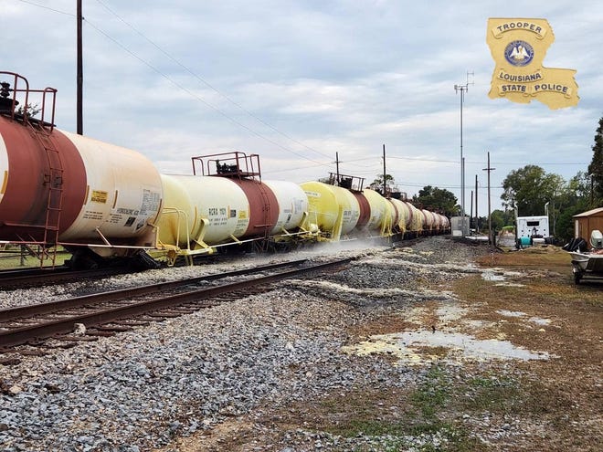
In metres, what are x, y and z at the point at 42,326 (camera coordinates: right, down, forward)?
(-3.05, 1.18, 6.55)

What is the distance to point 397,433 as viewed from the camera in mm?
4152

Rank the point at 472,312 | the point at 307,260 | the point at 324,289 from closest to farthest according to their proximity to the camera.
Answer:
1. the point at 472,312
2. the point at 324,289
3. the point at 307,260

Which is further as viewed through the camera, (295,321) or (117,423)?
(295,321)

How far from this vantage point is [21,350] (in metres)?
5.86

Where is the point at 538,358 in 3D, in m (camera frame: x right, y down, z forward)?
(2.77, 1.55, 6.51)

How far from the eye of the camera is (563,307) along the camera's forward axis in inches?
428

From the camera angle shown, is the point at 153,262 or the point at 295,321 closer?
the point at 295,321

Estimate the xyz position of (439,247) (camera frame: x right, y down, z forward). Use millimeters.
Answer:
(8392, 1274, 33719)

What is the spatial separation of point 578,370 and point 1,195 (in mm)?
8928

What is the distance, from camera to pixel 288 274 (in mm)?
14328

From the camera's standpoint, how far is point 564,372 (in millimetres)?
5918

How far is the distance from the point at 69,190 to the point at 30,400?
731 centimetres

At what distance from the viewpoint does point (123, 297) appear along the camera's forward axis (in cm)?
1002

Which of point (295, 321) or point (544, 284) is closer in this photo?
point (295, 321)

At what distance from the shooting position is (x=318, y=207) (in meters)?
25.6

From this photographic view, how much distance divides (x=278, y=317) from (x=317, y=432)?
4376 millimetres

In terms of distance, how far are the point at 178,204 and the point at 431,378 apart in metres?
11.3

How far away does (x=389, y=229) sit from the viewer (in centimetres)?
3522

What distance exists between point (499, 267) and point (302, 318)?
48.4 feet

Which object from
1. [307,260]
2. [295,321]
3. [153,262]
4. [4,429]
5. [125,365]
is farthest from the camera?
[307,260]

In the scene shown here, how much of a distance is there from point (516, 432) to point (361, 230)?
26981mm

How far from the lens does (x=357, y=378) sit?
18.2ft
